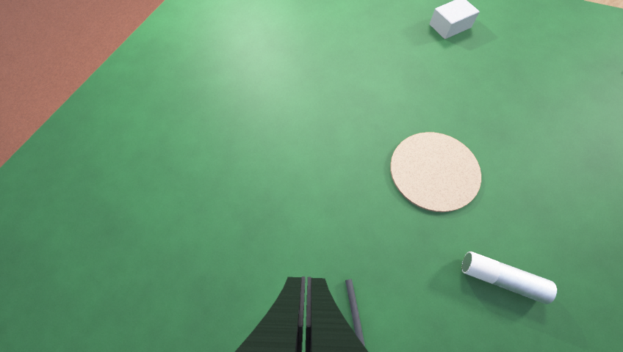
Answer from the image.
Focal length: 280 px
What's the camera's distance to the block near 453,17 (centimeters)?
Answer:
37.5cm
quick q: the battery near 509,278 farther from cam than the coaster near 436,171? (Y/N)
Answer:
N
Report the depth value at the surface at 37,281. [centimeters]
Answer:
28.5cm
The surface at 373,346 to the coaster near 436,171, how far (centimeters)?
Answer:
18.6cm
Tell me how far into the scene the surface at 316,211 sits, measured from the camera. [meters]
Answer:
0.301m
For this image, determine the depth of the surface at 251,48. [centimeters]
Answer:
40.5cm
